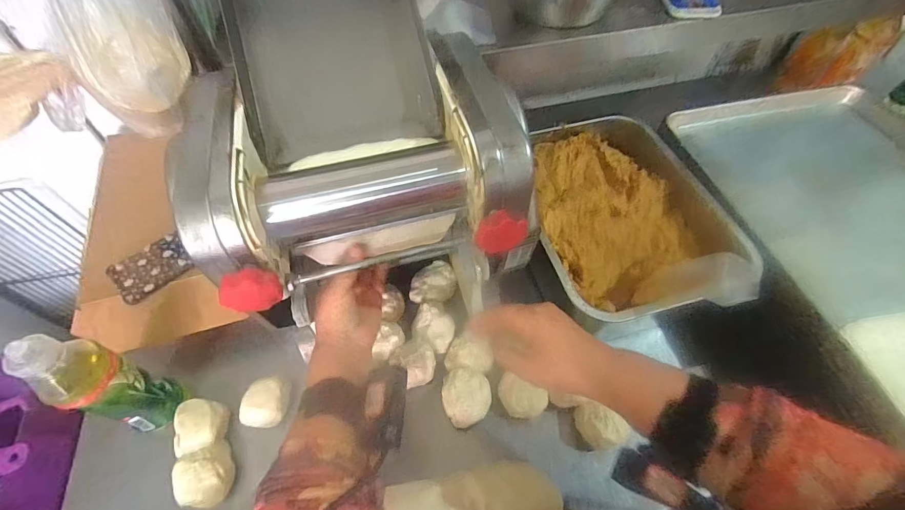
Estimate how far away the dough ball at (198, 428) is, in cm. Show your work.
Opposite edges: (193, 398), (192, 452)
Actual size ~ 7.3 cm
Apparent size = sqrt((193 - 192)**2 + (452 - 398)**2) = 54 px
Focal length ~ 390 px
Distance from the camera = focal length * actual size / apparent size = 390 * 7.3 / 54 = 52.7 cm
